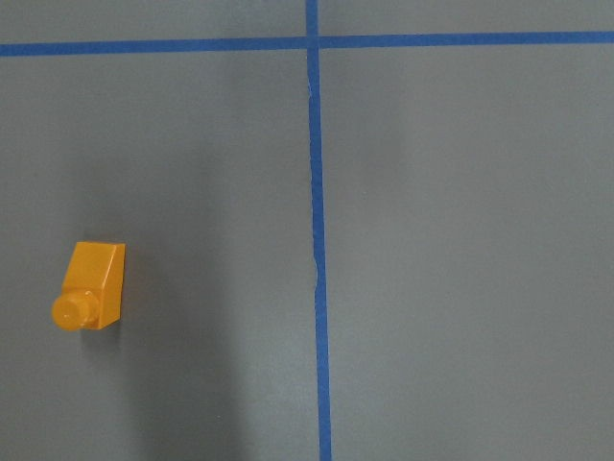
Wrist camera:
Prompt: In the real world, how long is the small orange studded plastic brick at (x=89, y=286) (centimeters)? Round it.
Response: 7 cm

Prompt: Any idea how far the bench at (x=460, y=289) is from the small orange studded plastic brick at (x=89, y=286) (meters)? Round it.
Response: 0.30 m

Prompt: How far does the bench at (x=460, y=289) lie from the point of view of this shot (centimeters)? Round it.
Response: 38 cm

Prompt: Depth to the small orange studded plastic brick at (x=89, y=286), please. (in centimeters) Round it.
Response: 33 cm

